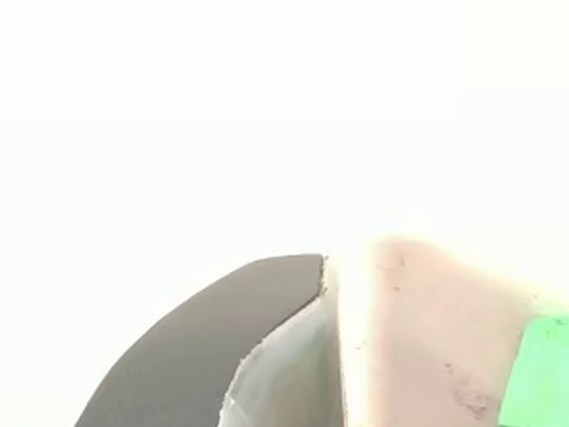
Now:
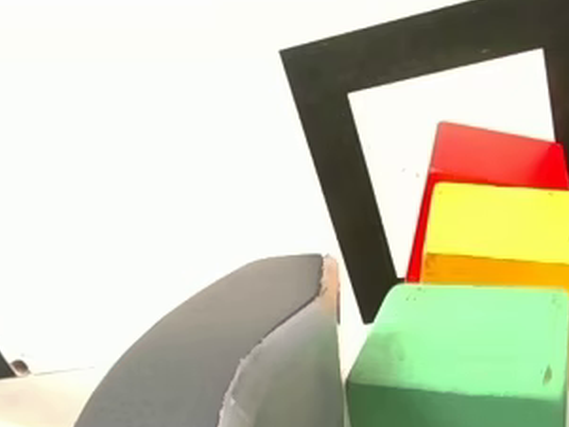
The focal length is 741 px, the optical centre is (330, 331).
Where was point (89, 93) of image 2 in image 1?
[77, 337]
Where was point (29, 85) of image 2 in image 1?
[15, 296]
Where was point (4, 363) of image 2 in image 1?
out of view
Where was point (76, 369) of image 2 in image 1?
out of view
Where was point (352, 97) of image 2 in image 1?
out of view
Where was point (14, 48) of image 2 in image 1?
[13, 259]
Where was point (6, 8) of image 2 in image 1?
[19, 226]
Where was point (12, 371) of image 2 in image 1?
out of view
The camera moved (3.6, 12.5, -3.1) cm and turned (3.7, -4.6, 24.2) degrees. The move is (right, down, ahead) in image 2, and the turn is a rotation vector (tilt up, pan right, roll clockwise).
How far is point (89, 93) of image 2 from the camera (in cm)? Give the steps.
Same point in image 1: (77, 337)
Lens distortion: small
Without the rotation = (77, 337) rotated by (-3.7, 4.6, -24.2) degrees = (173, 472)
Shift in y = 472 - 93 = 379 px
Pixels from centre = 472 - 331 = 141 px
Depth = (focal length * move down - pixels from centre * move ahead) / shift = (741 * 12.5 - 141 * (-3.1)) / 379 = (9262.5 - (-437.1)) / 379 = 9699.6 / 379 = 25.6 cm
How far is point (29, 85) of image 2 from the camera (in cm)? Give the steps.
Same point in image 1: (15, 296)
Lens distortion: small
Without the rotation = (15, 296) rotated by (-3.7, 4.6, -24.2) degrees = (103, 460)
Shift in y = 460 - 85 = 375 px
Pixels from centre = 460 - 331 = 129 px
Depth = (focal length * move down - pixels from centre * move ahead) / shift = (741 * 12.5 - 129 * (-3.1)) / 375 = (9262.5 - (-399.9)) / 375 = 9662.4 / 375 = 25.8 cm
